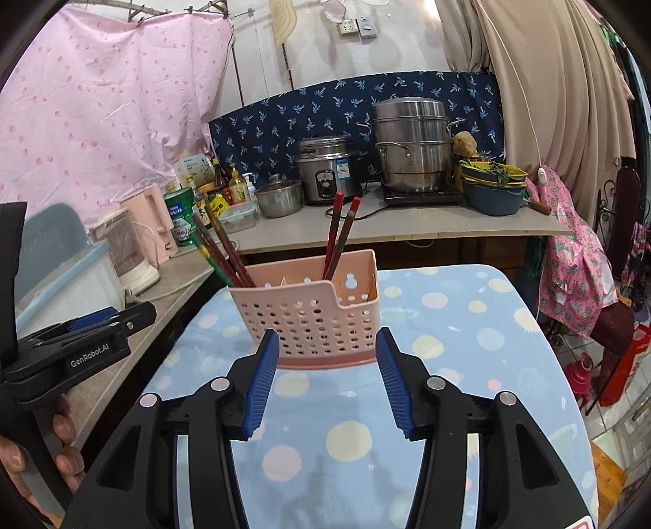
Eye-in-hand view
Say the depth of pixel (529,342). No need to be exact.
The distance from the camera to pixel (529,342) is 28 cm.

Pixel (289,443) is how far from the camera? No need to be exact.
Pixel (289,443) is at a depth of 25 cm.

Is pixel (417,261) further away from the camera than pixel (281,333)? True or false?
True.

If I'm looking through this camera, how far away is pixel (296,68)? No need to be exact.
In camera coordinates, pixel (296,68) has a depth of 94 cm.

Judge whether pixel (434,200) lies more than 35 cm away from the camera. True or false?
True.

what is distance of pixel (390,417) to the camera
No need to be exact.
Pixel (390,417) appears at a camera distance of 26 cm.

